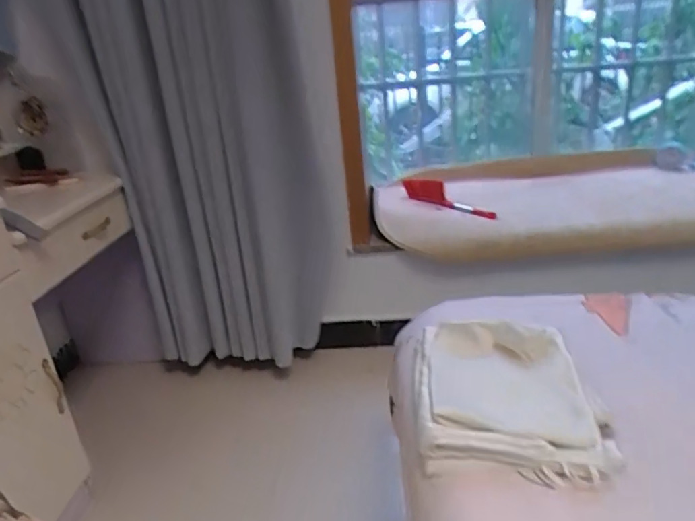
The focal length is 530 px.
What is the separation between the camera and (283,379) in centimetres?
160.8

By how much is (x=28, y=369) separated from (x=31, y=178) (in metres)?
0.46

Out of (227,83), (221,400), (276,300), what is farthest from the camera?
(221,400)

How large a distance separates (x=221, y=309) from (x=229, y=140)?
0.52 metres

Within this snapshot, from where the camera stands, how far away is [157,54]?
3.528 feet

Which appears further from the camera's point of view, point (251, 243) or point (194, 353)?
point (194, 353)

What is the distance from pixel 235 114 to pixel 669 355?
943 millimetres

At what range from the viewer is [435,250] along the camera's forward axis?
4.727 ft

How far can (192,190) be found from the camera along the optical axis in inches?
50.77

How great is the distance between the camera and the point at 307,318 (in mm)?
1531

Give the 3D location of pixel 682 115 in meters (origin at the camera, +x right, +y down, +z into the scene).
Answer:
(1.179, -0.511, 1.877)

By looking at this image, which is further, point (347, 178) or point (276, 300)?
point (276, 300)

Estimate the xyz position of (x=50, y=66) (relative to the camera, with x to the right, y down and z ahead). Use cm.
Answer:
(-62.5, -40.8, 112.4)

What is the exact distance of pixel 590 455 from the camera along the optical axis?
24.22 inches

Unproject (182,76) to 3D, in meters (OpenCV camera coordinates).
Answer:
(-0.339, -0.379, 1.098)

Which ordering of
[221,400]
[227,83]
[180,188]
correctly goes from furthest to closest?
[221,400] > [180,188] > [227,83]

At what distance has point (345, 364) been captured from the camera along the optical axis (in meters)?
1.64

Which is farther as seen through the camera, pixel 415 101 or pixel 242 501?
pixel 415 101

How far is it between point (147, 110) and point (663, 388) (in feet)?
3.66

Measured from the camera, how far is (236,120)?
115.7 centimetres

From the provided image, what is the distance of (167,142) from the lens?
1199 millimetres

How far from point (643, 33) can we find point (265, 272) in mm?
1526

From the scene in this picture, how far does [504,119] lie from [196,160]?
3.572 ft
